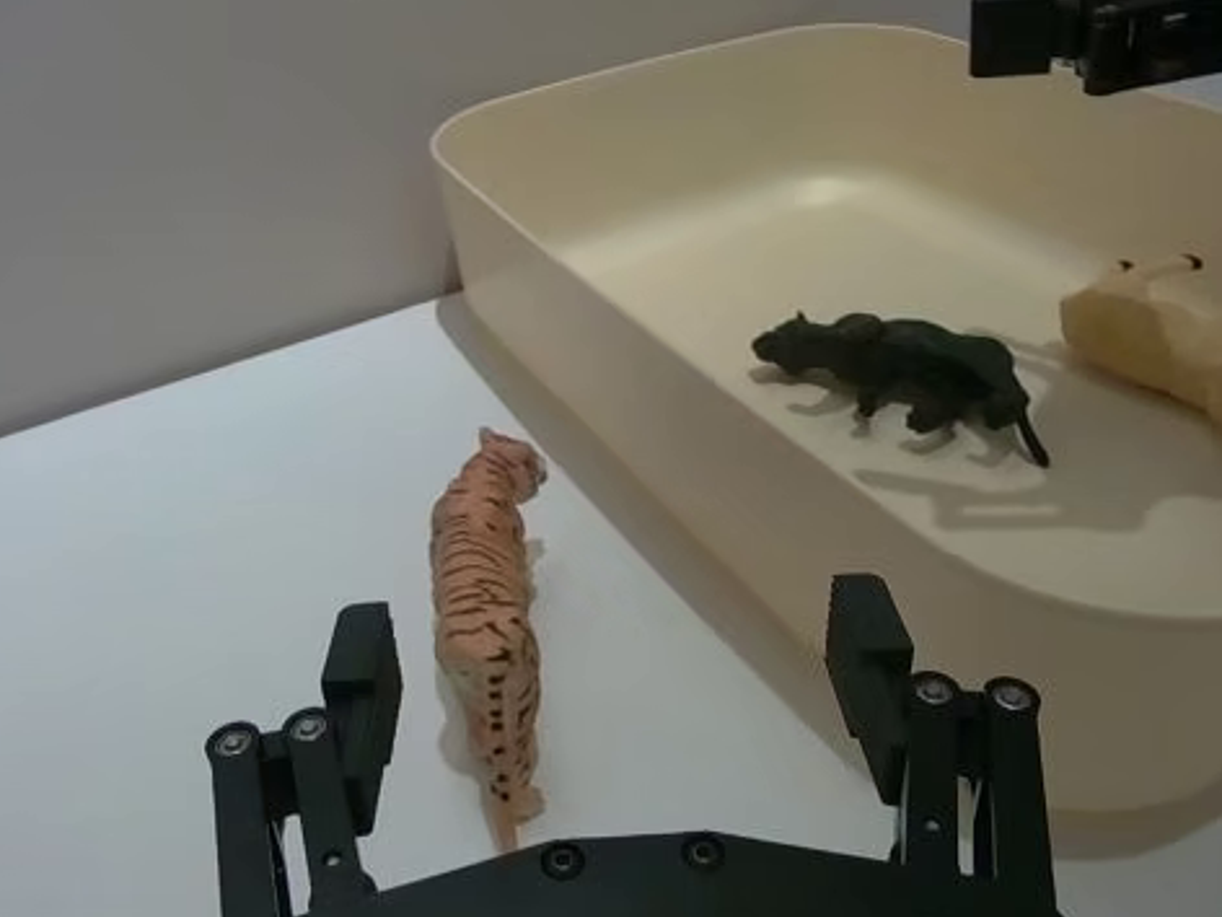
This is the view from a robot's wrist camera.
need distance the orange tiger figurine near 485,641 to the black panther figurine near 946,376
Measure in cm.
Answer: Best guess: 20 centimeters.
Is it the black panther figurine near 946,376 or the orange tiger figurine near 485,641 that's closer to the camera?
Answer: Closer: the orange tiger figurine
